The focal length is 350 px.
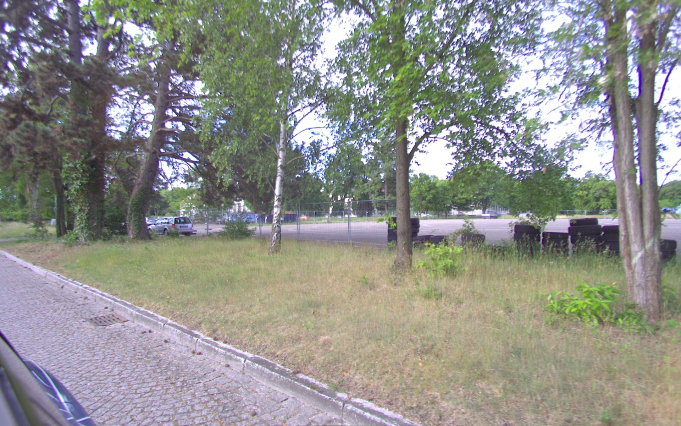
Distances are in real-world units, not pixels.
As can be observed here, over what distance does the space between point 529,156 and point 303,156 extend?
19.3ft

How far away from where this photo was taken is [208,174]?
2179 cm

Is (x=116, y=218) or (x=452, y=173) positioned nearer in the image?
(x=452, y=173)

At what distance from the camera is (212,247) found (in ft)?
41.5

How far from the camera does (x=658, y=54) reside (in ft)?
6.55

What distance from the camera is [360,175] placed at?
10.6 metres

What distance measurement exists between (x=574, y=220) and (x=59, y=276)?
12698mm

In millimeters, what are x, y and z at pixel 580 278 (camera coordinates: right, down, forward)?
(4181, 1109, 6044)

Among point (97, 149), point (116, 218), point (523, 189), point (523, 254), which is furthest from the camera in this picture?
point (116, 218)

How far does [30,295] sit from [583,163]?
41.1 ft

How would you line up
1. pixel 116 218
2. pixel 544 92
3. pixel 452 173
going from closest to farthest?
pixel 544 92, pixel 452 173, pixel 116 218

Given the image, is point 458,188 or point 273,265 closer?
point 458,188

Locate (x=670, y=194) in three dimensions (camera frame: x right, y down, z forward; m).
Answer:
(3.75, -0.19, 3.95)

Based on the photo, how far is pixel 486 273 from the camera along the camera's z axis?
21.9 feet

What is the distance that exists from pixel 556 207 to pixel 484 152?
69.6 inches

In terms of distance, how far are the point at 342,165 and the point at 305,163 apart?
4.41ft

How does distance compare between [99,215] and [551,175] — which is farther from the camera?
[99,215]

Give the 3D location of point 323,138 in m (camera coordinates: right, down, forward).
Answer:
(-0.36, -2.27, 11.20)

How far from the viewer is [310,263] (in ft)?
28.0

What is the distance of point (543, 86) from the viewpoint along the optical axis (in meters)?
2.58

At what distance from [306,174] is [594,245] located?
27.5 feet

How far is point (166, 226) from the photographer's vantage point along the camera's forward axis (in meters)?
24.3

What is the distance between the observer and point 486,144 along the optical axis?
6814mm
